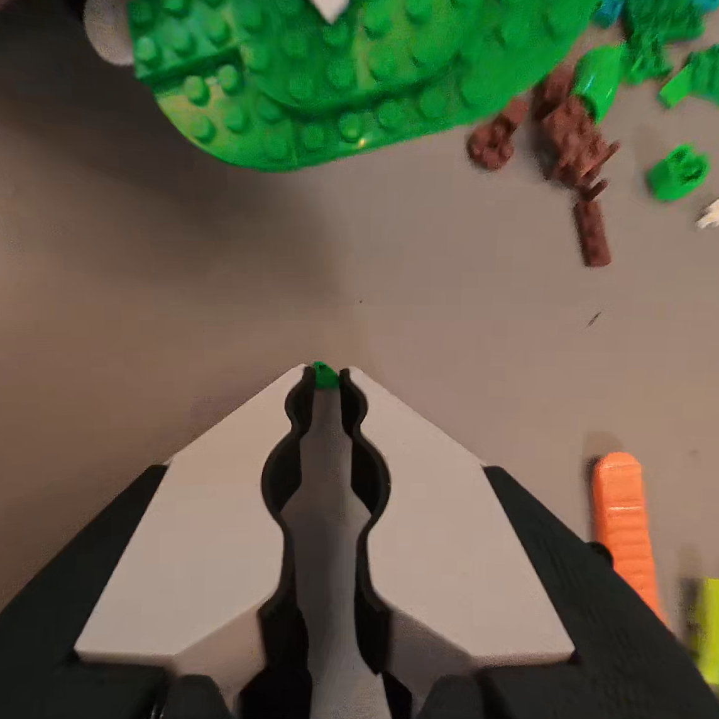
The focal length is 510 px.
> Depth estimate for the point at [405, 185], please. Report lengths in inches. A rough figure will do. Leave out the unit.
7
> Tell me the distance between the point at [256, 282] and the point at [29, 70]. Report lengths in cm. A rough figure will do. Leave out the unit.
10
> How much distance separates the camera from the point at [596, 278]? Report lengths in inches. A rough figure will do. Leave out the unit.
8
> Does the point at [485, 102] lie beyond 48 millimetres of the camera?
yes
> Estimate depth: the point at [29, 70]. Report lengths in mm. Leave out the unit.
163
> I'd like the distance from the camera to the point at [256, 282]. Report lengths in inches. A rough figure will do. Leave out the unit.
6
